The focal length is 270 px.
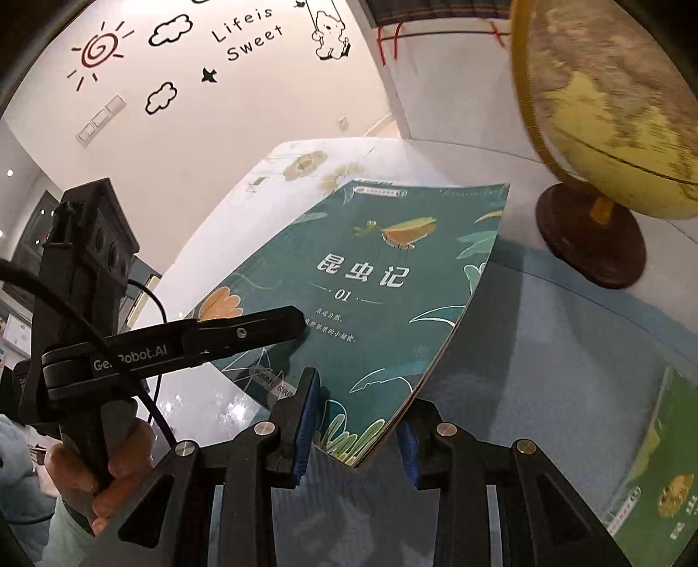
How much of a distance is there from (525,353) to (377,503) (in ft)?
0.479

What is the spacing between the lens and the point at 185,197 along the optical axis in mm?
1026

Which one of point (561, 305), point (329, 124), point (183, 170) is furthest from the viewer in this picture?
point (329, 124)

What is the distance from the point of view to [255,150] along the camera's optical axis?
3.889 ft

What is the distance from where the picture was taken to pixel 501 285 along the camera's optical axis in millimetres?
188

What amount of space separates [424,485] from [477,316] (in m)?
0.148

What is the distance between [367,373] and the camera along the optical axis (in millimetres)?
118

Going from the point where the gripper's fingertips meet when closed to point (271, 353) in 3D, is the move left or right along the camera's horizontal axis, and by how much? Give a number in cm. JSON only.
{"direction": "left", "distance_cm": 4.5}

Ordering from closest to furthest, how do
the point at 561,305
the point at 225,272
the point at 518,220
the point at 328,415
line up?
the point at 328,415 → the point at 561,305 → the point at 518,220 → the point at 225,272

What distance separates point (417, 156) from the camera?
31.9 cm

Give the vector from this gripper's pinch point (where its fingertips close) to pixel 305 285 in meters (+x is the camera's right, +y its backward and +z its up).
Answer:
(-0.031, -0.041, 0.051)

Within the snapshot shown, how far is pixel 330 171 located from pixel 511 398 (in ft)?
1.225

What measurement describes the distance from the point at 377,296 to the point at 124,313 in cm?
144.9

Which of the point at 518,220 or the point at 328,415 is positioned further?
the point at 518,220

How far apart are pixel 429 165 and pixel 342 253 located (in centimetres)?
21.8

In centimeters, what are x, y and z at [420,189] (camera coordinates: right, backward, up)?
(5.6, -19.9, 9.6)

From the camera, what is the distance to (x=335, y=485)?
0.162 meters

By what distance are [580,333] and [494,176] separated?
20.5 cm

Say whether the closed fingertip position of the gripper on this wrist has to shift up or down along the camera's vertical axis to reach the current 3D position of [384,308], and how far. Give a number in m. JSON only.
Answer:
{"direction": "up", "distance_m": 0.037}

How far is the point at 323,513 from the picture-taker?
15.4 centimetres

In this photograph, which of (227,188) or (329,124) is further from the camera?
(329,124)

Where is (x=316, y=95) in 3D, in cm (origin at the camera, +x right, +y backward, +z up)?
(-21.4, -126.9, 131.5)

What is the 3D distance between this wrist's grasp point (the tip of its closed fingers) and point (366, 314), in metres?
0.035

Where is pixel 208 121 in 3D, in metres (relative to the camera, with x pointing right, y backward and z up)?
(-0.682, -0.916, 0.890)

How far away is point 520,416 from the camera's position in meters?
0.141

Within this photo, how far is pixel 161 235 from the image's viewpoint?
1018 millimetres

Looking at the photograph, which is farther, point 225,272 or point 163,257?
point 163,257
